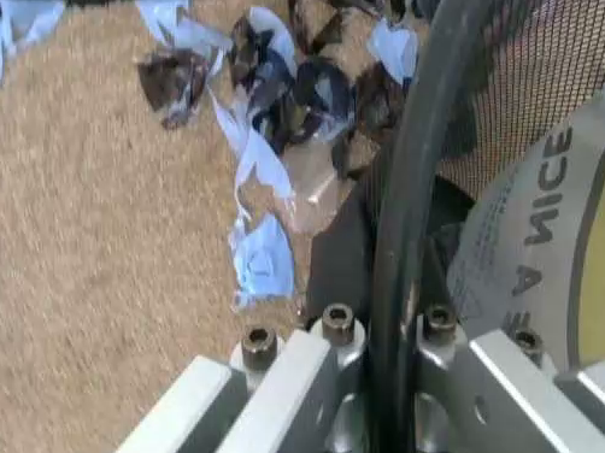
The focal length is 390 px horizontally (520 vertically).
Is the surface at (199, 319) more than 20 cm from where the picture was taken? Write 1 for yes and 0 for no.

1

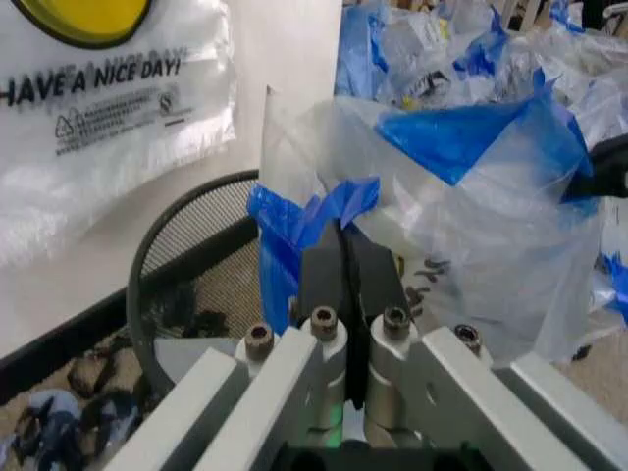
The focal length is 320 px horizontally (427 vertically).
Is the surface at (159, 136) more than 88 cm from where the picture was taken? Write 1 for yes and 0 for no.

0

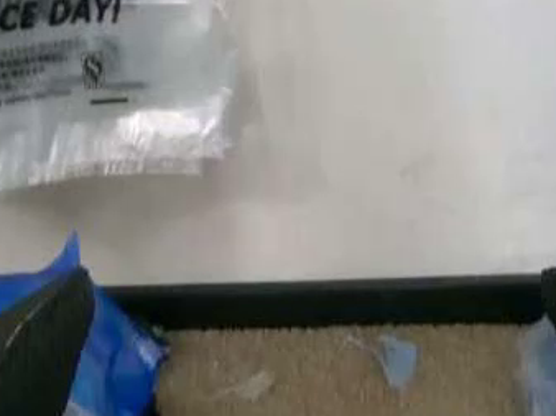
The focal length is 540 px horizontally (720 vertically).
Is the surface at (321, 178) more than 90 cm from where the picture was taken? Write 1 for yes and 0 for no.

0

